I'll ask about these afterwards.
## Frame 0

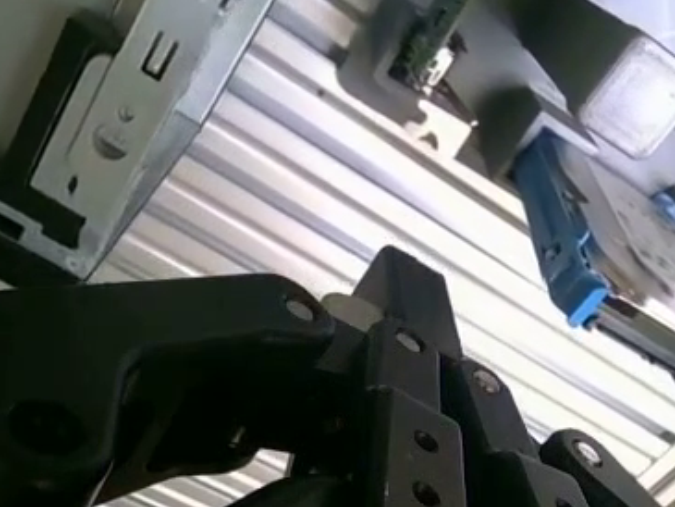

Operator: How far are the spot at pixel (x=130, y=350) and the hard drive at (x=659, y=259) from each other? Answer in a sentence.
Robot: The distance is about 9.4 in.
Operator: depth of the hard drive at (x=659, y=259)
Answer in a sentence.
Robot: It's 10.7 in away.
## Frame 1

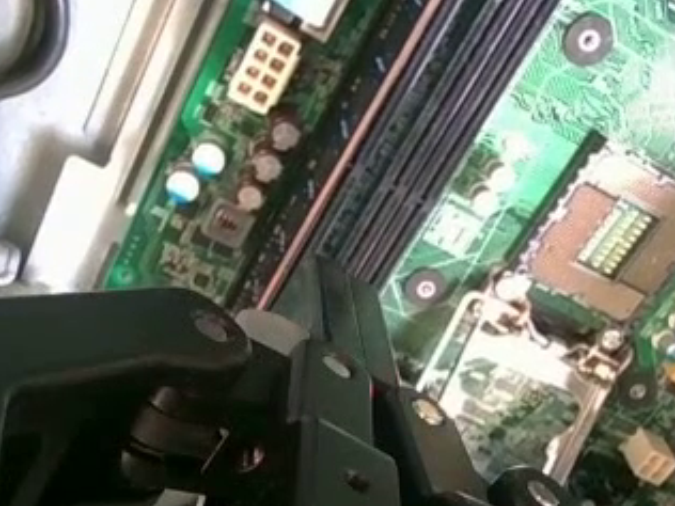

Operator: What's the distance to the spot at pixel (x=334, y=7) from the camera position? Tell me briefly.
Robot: Depth: 7.6 in.
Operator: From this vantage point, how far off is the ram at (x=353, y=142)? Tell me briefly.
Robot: Estimated at 7.2 in.
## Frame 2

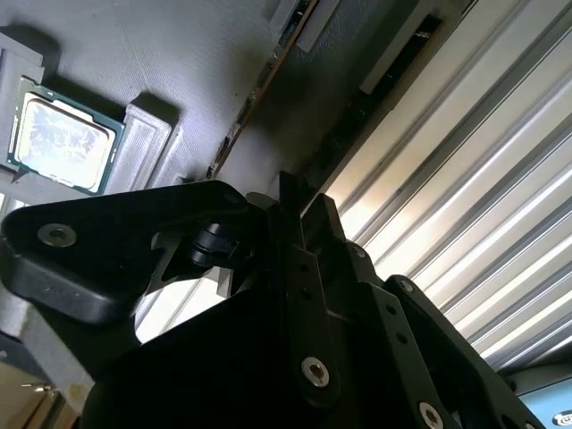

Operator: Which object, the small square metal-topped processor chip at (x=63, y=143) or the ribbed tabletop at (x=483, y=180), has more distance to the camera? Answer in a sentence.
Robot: That would be the ribbed tabletop.
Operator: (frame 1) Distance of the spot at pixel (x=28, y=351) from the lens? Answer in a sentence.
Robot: That's 3.4 in.
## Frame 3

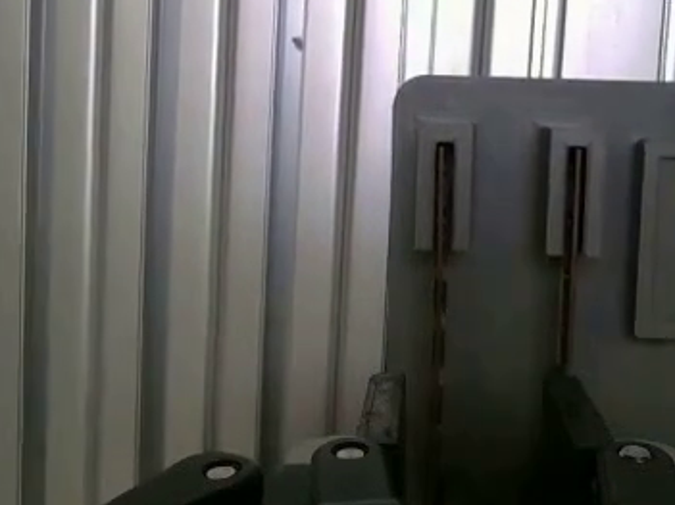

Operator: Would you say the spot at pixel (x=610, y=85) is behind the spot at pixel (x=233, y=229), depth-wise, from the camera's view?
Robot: no
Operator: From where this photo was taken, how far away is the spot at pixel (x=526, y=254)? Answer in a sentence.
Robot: The camera is 8.8 in from the spot at pixel (x=526, y=254).
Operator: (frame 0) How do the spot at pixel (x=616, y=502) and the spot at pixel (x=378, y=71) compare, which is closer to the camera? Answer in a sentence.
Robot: I'd say the spot at pixel (x=616, y=502).
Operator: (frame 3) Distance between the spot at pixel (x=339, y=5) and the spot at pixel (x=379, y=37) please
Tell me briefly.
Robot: ~0.6 in
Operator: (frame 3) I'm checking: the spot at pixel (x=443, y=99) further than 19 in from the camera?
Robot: no
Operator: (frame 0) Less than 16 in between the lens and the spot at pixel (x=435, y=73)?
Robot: yes
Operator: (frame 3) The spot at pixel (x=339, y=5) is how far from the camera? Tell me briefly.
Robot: 9.1 in from the camera.
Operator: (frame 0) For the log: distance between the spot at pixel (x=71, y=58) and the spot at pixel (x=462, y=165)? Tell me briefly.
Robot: About 8.8 in, straight-line.
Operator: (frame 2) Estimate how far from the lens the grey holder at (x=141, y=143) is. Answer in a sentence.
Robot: The depth is 5.4 in.
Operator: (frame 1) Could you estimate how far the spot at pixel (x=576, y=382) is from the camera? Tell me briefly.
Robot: About 9.6 in from the camera.
